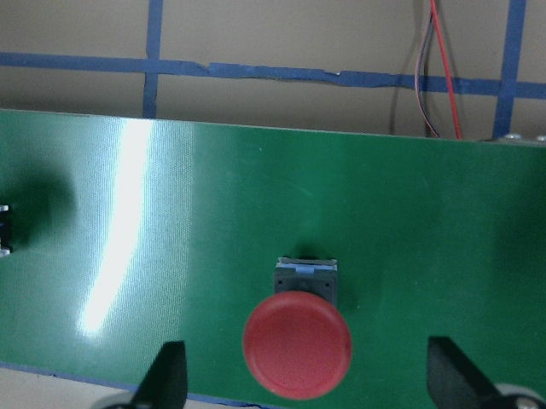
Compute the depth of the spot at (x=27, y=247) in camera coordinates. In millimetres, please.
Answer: 225 mm
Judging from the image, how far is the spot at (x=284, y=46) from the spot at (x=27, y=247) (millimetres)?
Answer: 201 mm
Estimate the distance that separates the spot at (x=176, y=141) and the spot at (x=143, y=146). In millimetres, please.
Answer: 18 mm
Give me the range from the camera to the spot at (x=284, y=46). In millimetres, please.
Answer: 266 mm
